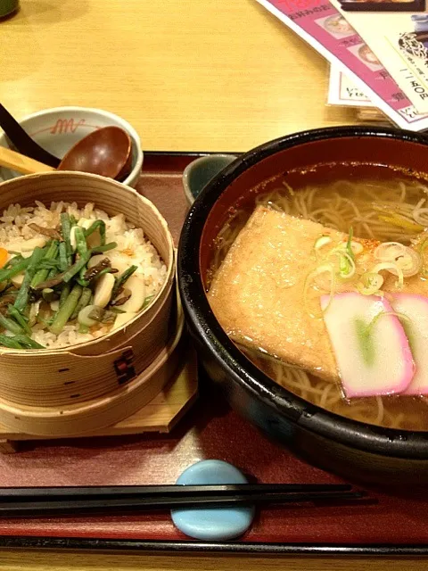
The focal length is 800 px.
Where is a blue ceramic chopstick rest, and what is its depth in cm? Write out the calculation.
Pixel: (212, 516)
Edges: (208, 460), (217, 540)
Apparent size = √((217 − 208)² + (540 − 460)²) = 81 px
True size ≈ 4.0 cm
Depth = focal length × true size ÷ apparent size = 800 × 4.0 ÷ 81 = 39.5 cm
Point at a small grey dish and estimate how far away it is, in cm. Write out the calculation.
Pixel: (203, 173)
Edges: (185, 190), (234, 154)
Apparent size = √((234 − 185)² + (190 − 154)²) = 61 px
True size ≈ 4.0 cm
Depth = focal length × true size ÷ apparent size = 800 × 4.0 ÷ 61 = 52.5 cm
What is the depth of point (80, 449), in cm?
43.3
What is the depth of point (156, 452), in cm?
43.3
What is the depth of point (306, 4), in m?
0.699
